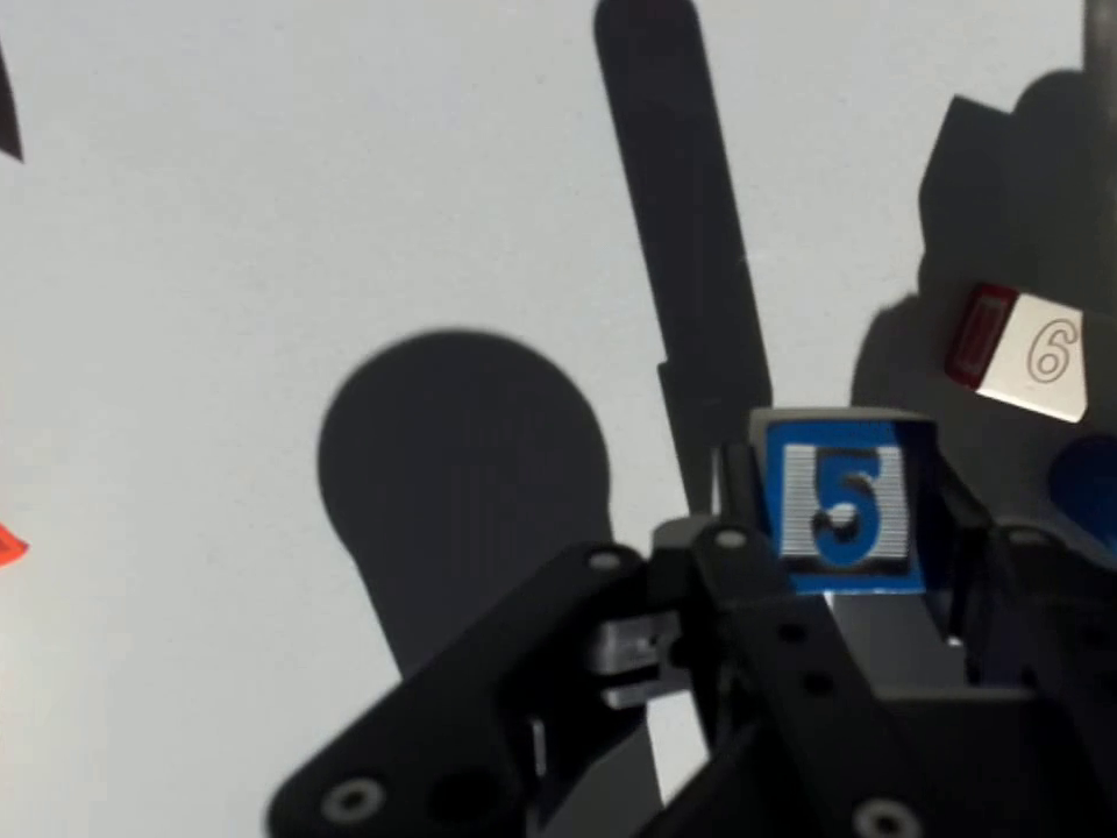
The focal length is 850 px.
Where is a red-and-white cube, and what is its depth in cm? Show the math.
Pixel: (1015, 359)
Edges: (959, 329), (1085, 370)
Size in pixels = √((1085 - 959)² + (370 - 329)²) = 133 px
True size ≈ 3.5 cm
Distance = focal length · true size / size in pixels = 850 · 3.5 / 133 = 22.4 cm
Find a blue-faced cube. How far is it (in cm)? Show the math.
Pixel: (844, 457)
Edges: (842, 409), (842, 591)
Size in pixels = 591 - 409 = 182 px
True size ≈ 3.1 cm
Distance = focal length · true size / size in pixels = 850 · 3.1 / 182 = 14.5 cm
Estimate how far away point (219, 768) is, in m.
0.284
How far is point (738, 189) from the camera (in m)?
0.242
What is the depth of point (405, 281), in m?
0.245
